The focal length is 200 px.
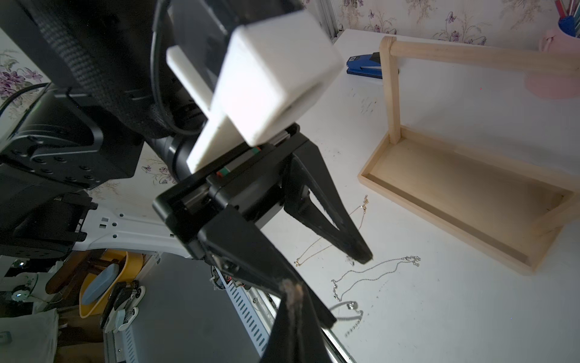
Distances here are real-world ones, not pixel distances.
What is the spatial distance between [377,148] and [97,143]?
0.477 meters

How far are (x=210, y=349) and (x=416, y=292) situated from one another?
487 mm

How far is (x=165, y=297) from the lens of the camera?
24.66 inches

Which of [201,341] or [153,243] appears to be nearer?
[153,243]

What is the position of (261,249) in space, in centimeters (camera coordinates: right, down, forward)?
(-1.6, 3.3, 10.4)

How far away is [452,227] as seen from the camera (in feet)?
1.167

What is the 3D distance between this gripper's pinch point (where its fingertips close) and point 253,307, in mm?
469

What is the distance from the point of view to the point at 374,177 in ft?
1.588

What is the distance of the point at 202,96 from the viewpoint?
0.077 m

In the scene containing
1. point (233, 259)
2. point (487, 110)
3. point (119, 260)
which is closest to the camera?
point (233, 259)

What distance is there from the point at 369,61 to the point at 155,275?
920 mm

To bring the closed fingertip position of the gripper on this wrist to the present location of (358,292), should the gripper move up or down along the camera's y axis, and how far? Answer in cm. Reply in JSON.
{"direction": "down", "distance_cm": 15.9}

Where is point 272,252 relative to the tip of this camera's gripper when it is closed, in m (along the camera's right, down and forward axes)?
(-0.010, -0.016, 0.010)

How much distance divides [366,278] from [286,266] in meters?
0.374

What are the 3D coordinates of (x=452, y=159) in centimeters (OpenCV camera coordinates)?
(33.5, -4.1, 42.6)

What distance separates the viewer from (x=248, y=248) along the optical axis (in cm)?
10.2

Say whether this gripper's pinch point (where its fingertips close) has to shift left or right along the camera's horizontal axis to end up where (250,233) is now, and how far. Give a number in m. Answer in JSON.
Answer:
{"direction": "left", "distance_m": 0.022}

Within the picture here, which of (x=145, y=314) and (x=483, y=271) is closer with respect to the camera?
(x=483, y=271)

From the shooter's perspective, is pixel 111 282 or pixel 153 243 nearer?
pixel 153 243

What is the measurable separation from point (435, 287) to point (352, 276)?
0.144 m

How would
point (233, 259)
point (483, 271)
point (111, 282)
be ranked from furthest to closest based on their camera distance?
point (111, 282)
point (483, 271)
point (233, 259)

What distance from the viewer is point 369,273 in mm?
414

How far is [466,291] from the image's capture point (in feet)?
1.118

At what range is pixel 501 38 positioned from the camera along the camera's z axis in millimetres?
477

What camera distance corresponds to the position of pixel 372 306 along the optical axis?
0.390 m

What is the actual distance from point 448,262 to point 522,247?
10.6 centimetres

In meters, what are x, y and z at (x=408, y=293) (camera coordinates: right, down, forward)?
(0.214, 0.194, 0.374)
